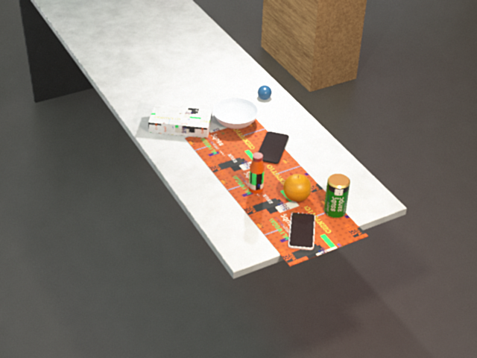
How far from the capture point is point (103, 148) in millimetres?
3727

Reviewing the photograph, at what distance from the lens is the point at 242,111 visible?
284.5 cm

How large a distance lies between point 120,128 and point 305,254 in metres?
1.723

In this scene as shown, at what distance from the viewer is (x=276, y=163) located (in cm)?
264.9

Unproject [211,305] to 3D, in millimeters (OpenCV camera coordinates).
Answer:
(-98, 454, 3029)

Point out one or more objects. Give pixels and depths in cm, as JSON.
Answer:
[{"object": "ball", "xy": [264, 92], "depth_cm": 289.5}, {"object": "box", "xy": [180, 121], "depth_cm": 274.4}]

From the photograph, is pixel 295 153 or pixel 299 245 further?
pixel 295 153

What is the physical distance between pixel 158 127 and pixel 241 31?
1933mm

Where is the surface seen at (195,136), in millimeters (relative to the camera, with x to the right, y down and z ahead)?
(-140, -140, 2747)

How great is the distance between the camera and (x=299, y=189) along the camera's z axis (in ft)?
8.079

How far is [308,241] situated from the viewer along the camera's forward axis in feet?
7.782

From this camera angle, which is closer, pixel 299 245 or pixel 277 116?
pixel 299 245

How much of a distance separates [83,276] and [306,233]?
1.076 metres

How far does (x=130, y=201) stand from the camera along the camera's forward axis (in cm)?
345.4

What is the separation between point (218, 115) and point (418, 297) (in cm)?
100.6

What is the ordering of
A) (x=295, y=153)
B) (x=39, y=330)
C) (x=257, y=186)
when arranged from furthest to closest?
1. (x=39, y=330)
2. (x=295, y=153)
3. (x=257, y=186)

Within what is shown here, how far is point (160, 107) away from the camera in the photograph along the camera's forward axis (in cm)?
280.3

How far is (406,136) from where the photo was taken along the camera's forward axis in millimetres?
3854
